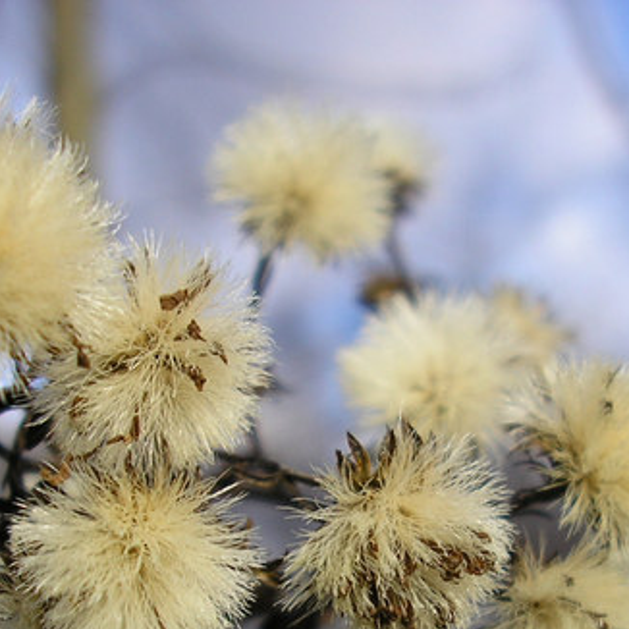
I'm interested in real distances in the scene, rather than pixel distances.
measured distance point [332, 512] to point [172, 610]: 1 centimetre
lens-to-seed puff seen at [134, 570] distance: 7 centimetres
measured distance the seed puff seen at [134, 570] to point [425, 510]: 2 centimetres
